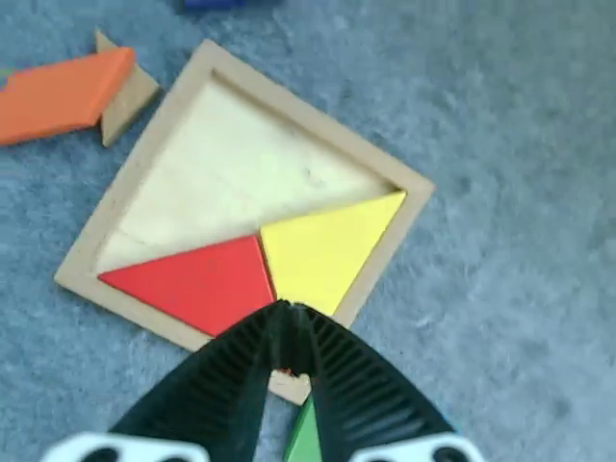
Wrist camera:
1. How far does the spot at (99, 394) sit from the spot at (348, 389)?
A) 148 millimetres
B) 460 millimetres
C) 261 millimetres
A
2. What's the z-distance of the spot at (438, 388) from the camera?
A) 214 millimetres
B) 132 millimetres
A
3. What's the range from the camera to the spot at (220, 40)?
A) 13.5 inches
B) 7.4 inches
B
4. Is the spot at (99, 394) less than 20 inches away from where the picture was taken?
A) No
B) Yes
B
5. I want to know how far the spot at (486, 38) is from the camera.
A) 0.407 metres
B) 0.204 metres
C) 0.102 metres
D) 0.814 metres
B
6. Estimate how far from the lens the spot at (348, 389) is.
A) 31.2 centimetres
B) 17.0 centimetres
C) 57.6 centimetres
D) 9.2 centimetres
D
